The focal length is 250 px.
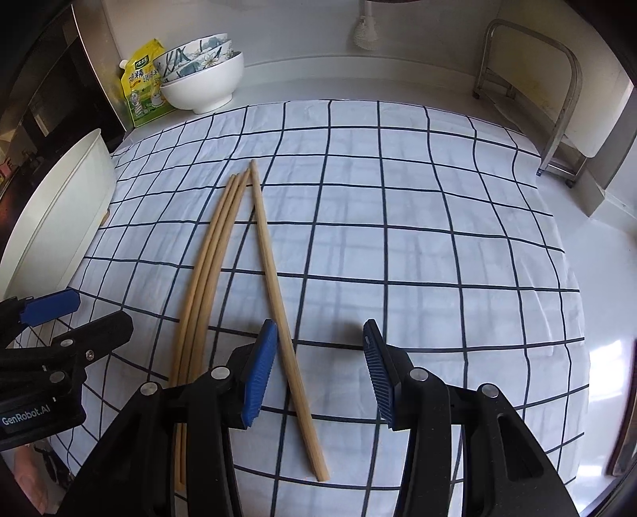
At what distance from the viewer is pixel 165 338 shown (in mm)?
131

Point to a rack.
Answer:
[557, 99]

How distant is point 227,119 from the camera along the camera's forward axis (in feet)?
0.739

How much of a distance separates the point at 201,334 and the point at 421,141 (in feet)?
0.771

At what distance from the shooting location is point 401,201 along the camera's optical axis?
0.539 ft

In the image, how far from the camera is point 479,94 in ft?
0.861

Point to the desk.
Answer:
(621, 278)

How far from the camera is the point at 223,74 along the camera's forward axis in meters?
0.229

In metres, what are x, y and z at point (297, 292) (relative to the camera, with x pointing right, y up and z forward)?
(-0.013, -0.012, 0.140)

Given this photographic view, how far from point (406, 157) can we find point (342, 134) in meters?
0.063

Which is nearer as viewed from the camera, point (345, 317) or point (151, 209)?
point (345, 317)

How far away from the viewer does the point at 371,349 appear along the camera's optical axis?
0.102 metres

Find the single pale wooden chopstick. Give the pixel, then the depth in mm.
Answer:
[278, 313], 132 mm

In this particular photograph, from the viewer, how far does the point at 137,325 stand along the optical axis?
0.135 meters

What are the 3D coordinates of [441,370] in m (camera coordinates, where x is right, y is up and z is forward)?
(0.064, -0.052, 0.111)

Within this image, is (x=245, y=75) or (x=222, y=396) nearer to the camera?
(x=222, y=396)

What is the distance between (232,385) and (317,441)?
0.061 metres

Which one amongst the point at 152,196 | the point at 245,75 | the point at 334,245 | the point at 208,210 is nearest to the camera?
the point at 334,245

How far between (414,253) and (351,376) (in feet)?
0.271

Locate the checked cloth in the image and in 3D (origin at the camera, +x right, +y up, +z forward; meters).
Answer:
[438, 238], at (0.078, 0.022, 0.147)

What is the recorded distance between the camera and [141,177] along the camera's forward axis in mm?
222
